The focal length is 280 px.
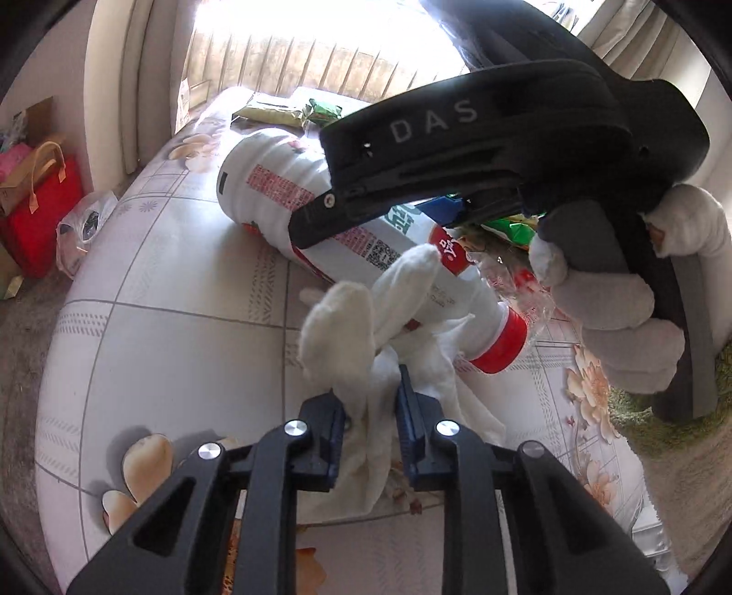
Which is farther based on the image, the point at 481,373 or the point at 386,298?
the point at 481,373

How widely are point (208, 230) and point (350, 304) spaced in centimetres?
12.9

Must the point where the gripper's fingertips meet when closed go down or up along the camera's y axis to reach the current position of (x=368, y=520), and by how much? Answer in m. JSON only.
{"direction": "down", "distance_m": 0.061}

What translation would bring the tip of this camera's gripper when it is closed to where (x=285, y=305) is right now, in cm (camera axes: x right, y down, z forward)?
(-4.4, -3.7, 2.2)

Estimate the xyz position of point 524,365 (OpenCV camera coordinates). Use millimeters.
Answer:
(125, 45, 193)

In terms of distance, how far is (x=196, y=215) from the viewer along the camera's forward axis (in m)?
0.165

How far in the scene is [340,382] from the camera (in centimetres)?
9.8

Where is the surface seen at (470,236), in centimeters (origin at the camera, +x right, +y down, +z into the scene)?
(10.9, -7.6, 27.3)

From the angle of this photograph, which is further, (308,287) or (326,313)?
(308,287)

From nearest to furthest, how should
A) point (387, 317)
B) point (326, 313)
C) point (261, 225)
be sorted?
point (326, 313), point (387, 317), point (261, 225)

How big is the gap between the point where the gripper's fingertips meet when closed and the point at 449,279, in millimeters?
64

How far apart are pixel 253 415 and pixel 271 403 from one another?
0.010 meters

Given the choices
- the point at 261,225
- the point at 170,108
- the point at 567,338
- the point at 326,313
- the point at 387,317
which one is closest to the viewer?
the point at 326,313

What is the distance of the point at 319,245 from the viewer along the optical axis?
131 mm

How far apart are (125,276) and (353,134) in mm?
152

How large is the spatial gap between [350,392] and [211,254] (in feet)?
0.400

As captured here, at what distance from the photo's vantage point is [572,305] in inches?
3.19

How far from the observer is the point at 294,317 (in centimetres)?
15.0

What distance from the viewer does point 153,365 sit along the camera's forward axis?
0.104 meters

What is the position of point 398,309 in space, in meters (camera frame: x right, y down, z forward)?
(0.014, 0.000, 0.115)

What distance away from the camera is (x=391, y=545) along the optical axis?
0.096m

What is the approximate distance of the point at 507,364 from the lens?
15.0 centimetres

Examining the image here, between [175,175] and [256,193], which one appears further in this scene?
[175,175]

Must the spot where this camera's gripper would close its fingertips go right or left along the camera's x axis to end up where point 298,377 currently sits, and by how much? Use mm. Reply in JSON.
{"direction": "left", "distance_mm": 32}

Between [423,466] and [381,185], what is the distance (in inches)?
2.99

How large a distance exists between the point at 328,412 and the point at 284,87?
2.279 metres

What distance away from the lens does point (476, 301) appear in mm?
137
